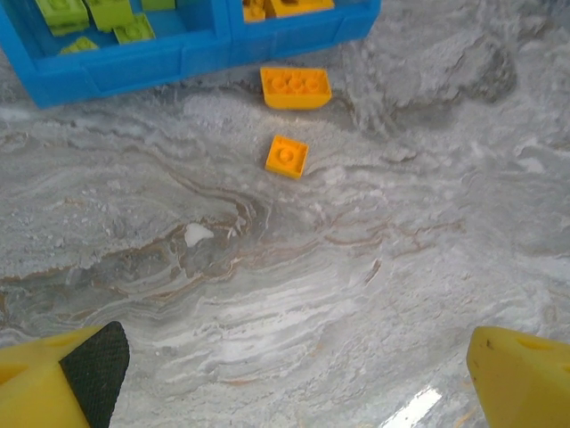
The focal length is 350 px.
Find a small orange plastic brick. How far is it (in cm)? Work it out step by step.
Pixel: (288, 153)
Endpoints: (270, 152), (305, 163)
Apparent size = √((305 − 270)² + (163 − 152)²) = 37 px
Actual size ≈ 3.2 cm
Depth = focal length × actual size ÷ apparent size = 350 × 3.2 ÷ 37 = 30.3 cm
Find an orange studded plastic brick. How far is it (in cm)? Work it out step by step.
Pixel: (289, 88)
Endpoints: (263, 88), (329, 88)
Apparent size = 329 − 263 = 66 px
Actual size ≈ 6.3 cm
Depth = focal length × actual size ÷ apparent size = 350 × 6.3 ÷ 66 = 33.4 cm
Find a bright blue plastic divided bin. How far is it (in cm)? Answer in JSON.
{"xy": [205, 36], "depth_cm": 27.4}
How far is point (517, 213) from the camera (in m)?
0.35
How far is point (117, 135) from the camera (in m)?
0.29
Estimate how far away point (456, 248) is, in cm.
32.2
